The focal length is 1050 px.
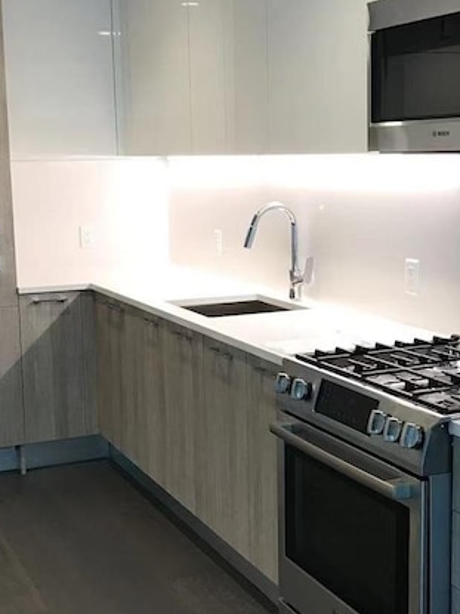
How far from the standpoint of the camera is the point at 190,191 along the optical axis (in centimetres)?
529

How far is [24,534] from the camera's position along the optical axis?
4.37m

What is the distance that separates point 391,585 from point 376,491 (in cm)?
23

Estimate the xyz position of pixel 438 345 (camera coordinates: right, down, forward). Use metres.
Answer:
(0.63, 0.12, 3.15)

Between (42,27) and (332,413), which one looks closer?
(332,413)

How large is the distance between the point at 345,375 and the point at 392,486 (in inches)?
16.7

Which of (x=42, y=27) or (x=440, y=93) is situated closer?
(x=440, y=93)

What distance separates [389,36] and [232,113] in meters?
1.19

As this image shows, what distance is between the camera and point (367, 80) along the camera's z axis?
319cm

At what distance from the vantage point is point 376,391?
2.64m

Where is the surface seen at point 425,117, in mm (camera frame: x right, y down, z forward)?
(538, -522, 2901)

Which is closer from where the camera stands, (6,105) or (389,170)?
(389,170)

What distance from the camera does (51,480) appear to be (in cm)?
511

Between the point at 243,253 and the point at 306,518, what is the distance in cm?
194

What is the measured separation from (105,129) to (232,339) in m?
2.29

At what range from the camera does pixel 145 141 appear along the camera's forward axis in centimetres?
511

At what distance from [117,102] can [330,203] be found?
69.3 inches

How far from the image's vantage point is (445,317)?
3397 millimetres

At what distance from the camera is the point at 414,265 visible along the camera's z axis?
3548 mm

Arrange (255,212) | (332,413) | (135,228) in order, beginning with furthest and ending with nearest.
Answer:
(135,228) > (255,212) > (332,413)

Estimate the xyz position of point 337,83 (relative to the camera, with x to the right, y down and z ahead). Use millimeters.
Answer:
(346, -715, 3376)

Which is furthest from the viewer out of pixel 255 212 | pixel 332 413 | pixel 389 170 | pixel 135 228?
pixel 135 228

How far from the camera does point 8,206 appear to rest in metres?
4.97
